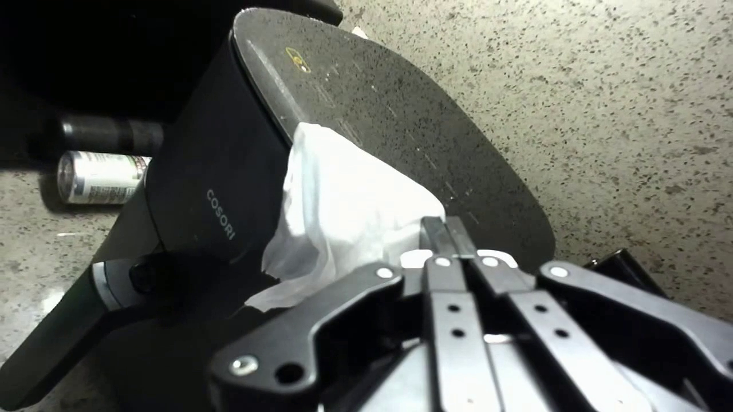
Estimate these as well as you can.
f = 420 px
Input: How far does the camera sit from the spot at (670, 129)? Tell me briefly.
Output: Looks like 35.4 cm.
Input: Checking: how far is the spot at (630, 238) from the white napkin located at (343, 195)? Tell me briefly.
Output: approx 31.9 cm
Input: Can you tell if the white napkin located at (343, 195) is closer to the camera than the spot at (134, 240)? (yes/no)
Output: Yes
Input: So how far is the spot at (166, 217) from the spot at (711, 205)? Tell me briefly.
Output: I'd say 41.7 cm.
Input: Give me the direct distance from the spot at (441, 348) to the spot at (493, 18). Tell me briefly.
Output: Looks like 44.1 cm.
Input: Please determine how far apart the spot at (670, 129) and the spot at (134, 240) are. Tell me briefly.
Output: About 43.9 cm apart.
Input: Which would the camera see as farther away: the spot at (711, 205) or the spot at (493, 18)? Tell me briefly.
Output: My answer is the spot at (493, 18).
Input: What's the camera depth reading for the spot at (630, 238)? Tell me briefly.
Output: It's 37.5 cm away.
